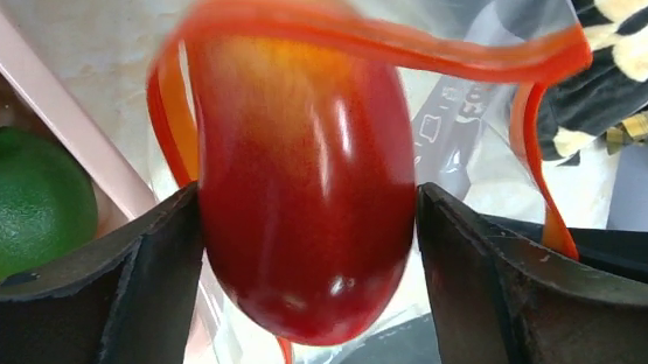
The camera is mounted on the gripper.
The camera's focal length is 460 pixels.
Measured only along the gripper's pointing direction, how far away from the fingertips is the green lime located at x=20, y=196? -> 3.7 cm ahead.
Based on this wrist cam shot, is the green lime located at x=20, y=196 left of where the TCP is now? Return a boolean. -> True
